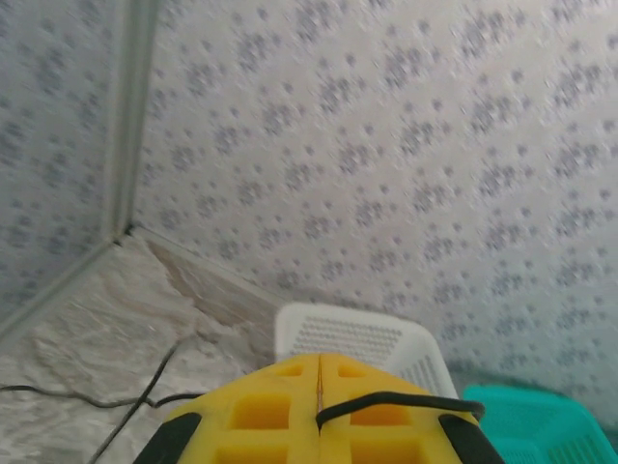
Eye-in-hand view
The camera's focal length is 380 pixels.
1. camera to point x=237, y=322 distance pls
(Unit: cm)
About 61 centimeters.
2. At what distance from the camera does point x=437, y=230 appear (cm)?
Somewhere near 54 centimeters.
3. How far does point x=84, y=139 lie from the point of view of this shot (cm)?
Maybe 50 centimeters.
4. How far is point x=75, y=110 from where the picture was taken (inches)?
It's 18 inches away.
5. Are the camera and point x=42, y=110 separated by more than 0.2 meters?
yes
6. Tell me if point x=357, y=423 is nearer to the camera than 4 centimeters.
no
